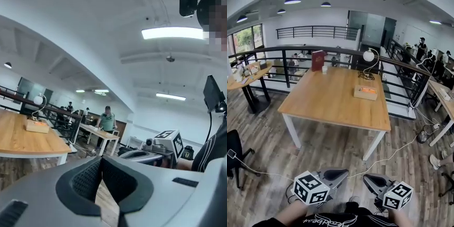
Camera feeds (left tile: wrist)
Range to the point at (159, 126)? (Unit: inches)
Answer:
Approx. 170.2 in.
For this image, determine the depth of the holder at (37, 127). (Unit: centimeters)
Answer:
Approx. 59.4 cm.
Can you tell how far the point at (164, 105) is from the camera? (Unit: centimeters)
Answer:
Approx. 445.2 cm.
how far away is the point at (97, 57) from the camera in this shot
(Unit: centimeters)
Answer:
Approx. 208.1 cm.
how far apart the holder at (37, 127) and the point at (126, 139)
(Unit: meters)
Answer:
Approx. 4.898 m.
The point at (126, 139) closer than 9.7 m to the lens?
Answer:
Yes.
